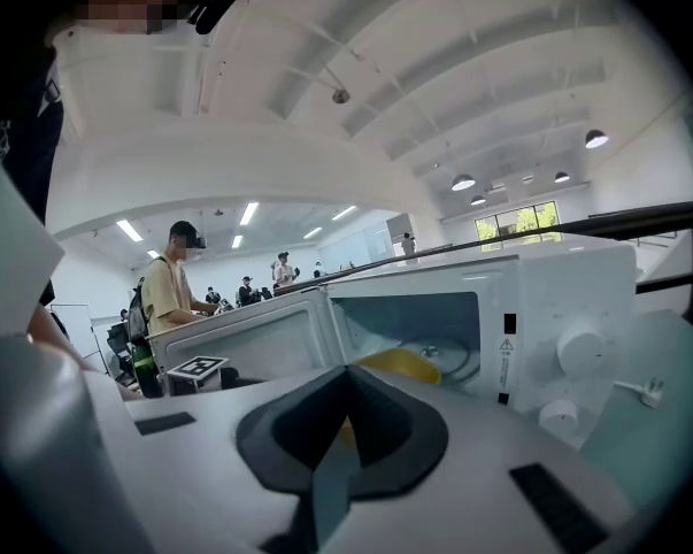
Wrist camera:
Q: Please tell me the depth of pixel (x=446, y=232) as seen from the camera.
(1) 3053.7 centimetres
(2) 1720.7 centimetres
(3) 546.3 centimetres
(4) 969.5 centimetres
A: 3
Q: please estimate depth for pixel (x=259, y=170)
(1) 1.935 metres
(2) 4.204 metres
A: 1
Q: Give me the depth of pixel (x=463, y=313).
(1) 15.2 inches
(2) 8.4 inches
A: 1
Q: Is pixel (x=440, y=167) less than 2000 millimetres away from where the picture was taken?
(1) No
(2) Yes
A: 1
